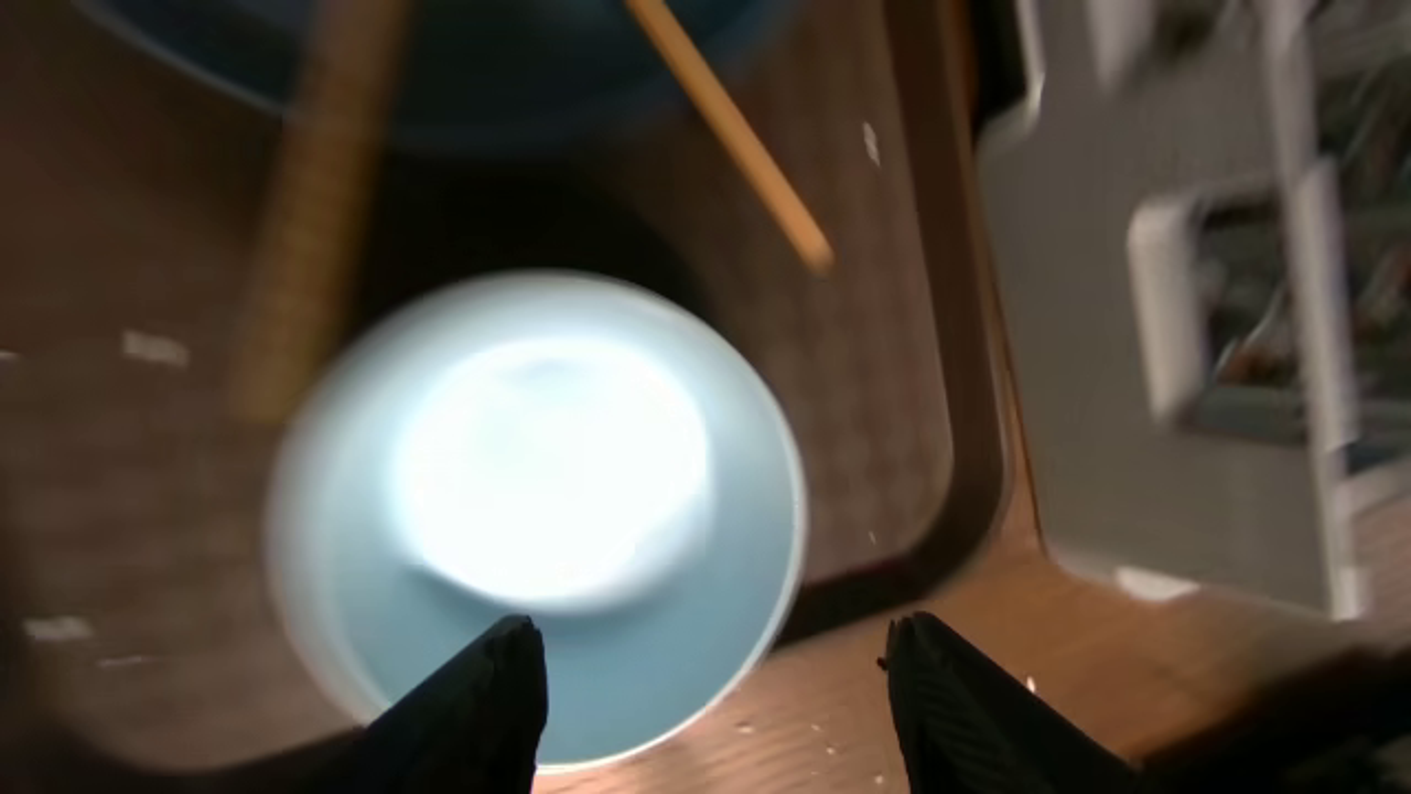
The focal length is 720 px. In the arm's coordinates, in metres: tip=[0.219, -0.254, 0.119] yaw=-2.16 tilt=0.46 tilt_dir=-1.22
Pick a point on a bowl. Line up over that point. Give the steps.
Bowl: pixel (541, 470)
Spot straight below the gripper: (589, 474)
Gap right in the image ≈ -0.014 m
Gap up in the image ≈ 0.001 m
Image right, in the arm's axes = (cos(yaw), sin(yaw)) = (cos(-2.16), sin(-2.16)) = (-0.556, -0.831)
Image up, in the arm's axes = (-sin(yaw), cos(yaw)) = (0.831, -0.556)
Move = gap right * image right + gap up * image up = -0.014 * (-0.556, -0.831) + 0.001 * (0.831, -0.556) = (0.009, 0.011) m
New position = tip + move = (0.219, -0.254) + (0.009, 0.011) = (0.228, -0.243) m
Length of the move = sqrt(0.009^2 + 0.011^2) = 0.014 m
Lined up before the move (within 0.02 m)? 0.014 < 0.02, so yes
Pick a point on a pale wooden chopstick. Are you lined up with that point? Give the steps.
Pale wooden chopstick: pixel (702, 87)
Spot straight below the gripper: (589, 474)
Gap right in the image ≈ 0.018 m
Gap up in the image ≈ 0.097 m
Image right, in the arm's axes = (cos(yaw), sin(yaw)) = (cos(-2.16), sin(-2.16)) = (-0.556, -0.831)
Image up, in the arm's axes = (-sin(yaw), cos(yaw)) = (0.831, -0.556)
Move = gap right * image right + gap up * image up = 0.018 * (-0.556, -0.831) + 0.097 * (0.831, -0.556) = (0.071, -0.069) m
New position = tip + move = (0.219, -0.254) + (0.071, -0.069) = (0.290, -0.323) m
Length of the move = sqrt(0.071^2 + (-0.069)^2) = 0.099 m
Lined up (within 0.02 m)? 0.099 >= 0.02, so no
